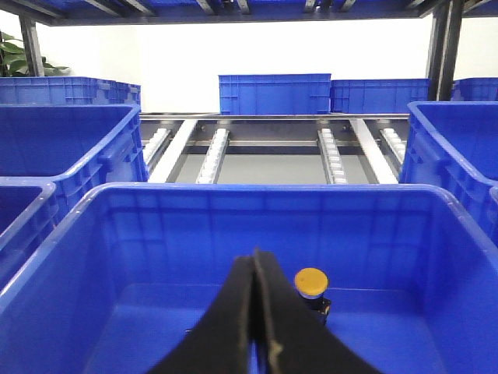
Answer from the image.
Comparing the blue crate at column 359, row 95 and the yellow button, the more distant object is the blue crate.
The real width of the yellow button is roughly 3.8 centimetres.
